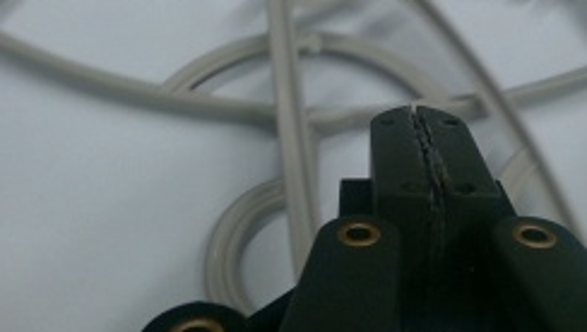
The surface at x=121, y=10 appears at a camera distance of 255 millimeters.
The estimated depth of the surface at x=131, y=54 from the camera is 243 millimeters.
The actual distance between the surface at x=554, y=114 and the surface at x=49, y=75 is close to 224 millimeters.
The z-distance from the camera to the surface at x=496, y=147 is 214 millimeters.
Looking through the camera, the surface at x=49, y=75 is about 238 millimeters away.
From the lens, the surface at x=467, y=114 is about 219 millimeters away.
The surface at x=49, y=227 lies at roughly 209 millimeters from the camera.
